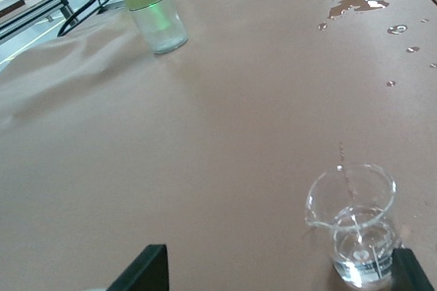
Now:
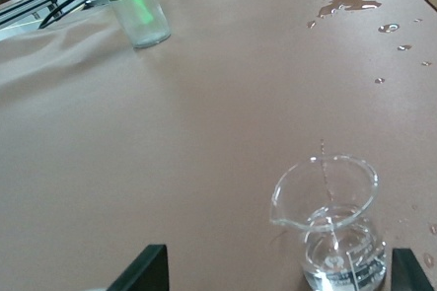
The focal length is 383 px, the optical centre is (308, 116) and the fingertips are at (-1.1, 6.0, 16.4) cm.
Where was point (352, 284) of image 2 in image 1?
[376, 272]
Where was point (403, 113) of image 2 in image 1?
[414, 116]
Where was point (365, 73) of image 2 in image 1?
[377, 76]
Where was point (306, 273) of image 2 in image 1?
[335, 263]
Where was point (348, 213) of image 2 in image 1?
[371, 211]
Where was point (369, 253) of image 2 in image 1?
[389, 246]
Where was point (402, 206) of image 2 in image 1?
[416, 203]
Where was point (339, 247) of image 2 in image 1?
[363, 240]
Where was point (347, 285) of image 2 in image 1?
[372, 273]
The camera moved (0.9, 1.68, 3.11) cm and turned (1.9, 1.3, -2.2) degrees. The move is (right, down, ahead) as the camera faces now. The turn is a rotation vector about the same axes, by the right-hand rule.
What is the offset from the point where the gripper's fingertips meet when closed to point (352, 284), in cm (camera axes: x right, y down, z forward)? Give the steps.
Same point in image 1: (376, 272)
Lens distortion: small
Corrected for the turn = (376, 272) rotated by (-1.9, -1.3, 2.2) degrees = (362, 289)
Shift in x = 362 - 352 = 10 px
Pixels from centre = 362 - 308 = 54 px
Depth = (focal length * move right - pixels from centre * move ahead) / shift = (383 * 0.9 - 54 * 3.11) / 10 = (344.7 - 167.94) / 10 = 176.76 / 10 = 17.7 cm
Right of the camera = (x - centre x) * depth / focal length = (352 - 308) * 17.7 / 383 = 2.0 cm
Down from the camera = (y - centre y) * depth / focal length = (284 - 116) * 17.7 / 383 = 7.8 cm
From the fingertips = (right, down, depth) - fingertips = (2.0, 7.8, 17.7) - (-1.1, 6.0, 16.4) = (3.1, 1.8, 1.3) cm
Is that point where the fingertips would close? no
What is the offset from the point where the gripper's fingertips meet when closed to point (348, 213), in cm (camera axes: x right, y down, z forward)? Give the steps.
Same point in image 1: (371, 211)
Lens distortion: small, but the shift is too small to rely on once the turn is undone
Depth: about 22.7 cm
Right of the camera = (x - centre x) * depth / focal length = (348 - 308) * 22.7 / 383 = 2.4 cm
Down from the camera = (y - centre y) * depth / focal length = (213 - 116) * 22.7 / 383 = 5.7 cm
From the fingertips = (right, down, depth) - fingertips = (2.4, 5.7, 22.7) - (-1.1, 6.0, 16.4) = (3.5, -0.3, 6.3) cm
Is that point where the fingertips would close? no
